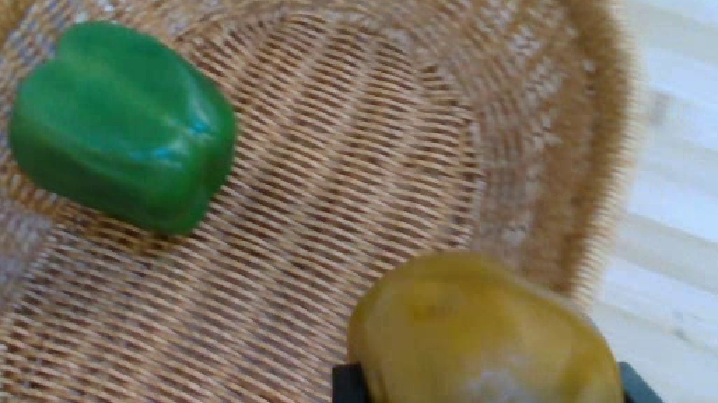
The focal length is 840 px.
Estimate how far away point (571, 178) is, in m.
0.340
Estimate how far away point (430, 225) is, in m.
0.371
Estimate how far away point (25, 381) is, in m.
0.344
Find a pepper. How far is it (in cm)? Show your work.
Pixel: (121, 128)
Edges: (23, 81), (229, 167)
Apparent size = √((229 − 23)² + (167 − 81)²) = 223 px
True size ≈ 8.5 cm
Distance from the camera = focal length × true size / apparent size = 840 × 8.5 / 223 = 32.0 cm
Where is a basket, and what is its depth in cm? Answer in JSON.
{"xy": [428, 81], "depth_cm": 40.0}
